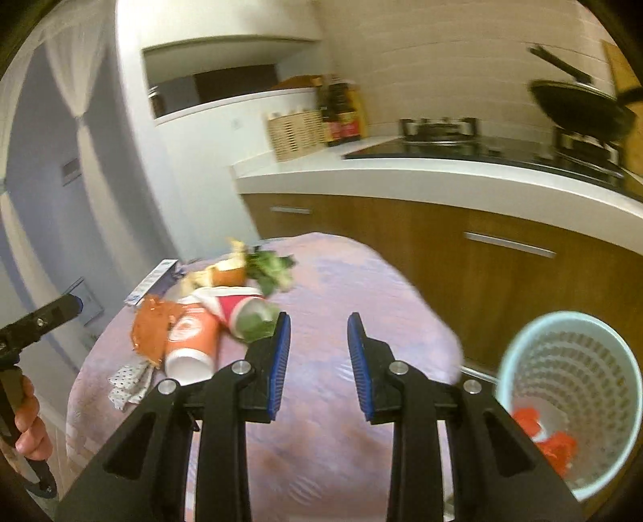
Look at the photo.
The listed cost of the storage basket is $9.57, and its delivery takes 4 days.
<question>Please determine whether the dotted napkin at (x=129, y=382) is closer to the camera than point (x=257, y=374). Answer in JSON.</question>
<answer>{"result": false}</answer>
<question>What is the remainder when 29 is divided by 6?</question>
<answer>Five</answer>
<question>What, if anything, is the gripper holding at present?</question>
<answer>Nothing; its jaws are empty.</answer>
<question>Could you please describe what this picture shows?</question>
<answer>A hand-held gripper is positioned before a cloth-covered table bearing a pile of cups and other assorted items, in a kitchen with a stove, wooden cabinets and a perforated basket.</answer>
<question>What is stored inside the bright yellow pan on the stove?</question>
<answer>The pan is black, not yellow.</answer>
<question>Which lies at a shorter distance from the camera: the orange cup at (x=193, y=341) or the table at (x=342, y=442)? Answer in JSON.</question>
<answer>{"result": "table"}</answer>
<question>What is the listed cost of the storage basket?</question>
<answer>$9.57</answer>
